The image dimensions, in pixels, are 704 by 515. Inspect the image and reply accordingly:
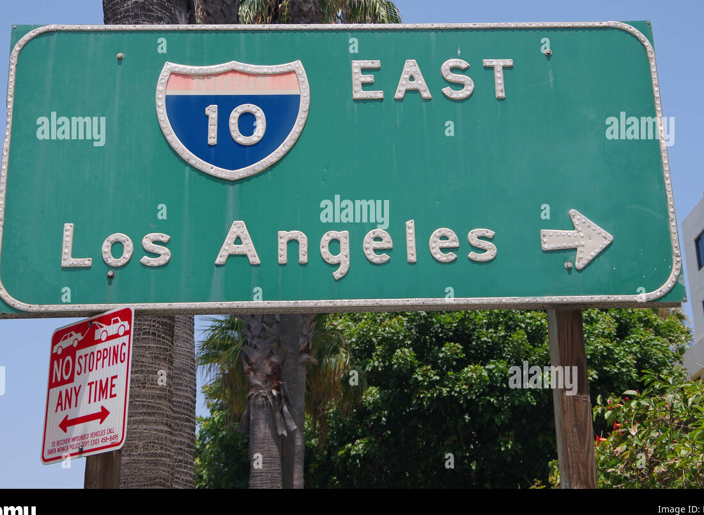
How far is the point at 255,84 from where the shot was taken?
610 centimetres

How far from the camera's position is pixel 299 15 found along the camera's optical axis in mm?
15784

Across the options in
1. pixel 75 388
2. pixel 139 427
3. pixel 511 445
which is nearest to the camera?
pixel 75 388

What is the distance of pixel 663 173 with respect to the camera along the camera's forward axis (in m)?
5.97

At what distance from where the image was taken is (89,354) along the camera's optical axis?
5398mm

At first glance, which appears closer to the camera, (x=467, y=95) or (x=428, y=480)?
(x=467, y=95)

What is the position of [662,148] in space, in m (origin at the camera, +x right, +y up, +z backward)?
(2.10, 0.74, -6.02)

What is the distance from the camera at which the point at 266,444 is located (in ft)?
57.2

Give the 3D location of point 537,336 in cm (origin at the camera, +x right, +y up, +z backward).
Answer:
(562, -239, -2706)

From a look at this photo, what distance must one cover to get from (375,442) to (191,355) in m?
15.9

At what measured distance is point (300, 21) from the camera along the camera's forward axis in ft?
52.5

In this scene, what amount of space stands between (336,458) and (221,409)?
7021 millimetres

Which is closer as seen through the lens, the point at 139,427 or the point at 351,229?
the point at 351,229

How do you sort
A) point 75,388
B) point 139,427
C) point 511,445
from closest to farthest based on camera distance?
point 75,388
point 139,427
point 511,445

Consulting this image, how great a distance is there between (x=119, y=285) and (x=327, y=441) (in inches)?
924

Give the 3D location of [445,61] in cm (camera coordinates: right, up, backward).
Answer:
(65, 137, -620)

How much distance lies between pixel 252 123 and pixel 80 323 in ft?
5.70

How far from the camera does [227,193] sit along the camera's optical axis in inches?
231

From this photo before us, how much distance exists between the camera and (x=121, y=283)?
18.5 feet

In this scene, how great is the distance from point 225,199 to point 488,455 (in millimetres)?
21309

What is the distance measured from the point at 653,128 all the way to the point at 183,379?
7.24 meters

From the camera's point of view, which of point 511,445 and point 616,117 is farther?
point 511,445

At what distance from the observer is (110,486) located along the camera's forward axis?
5278mm
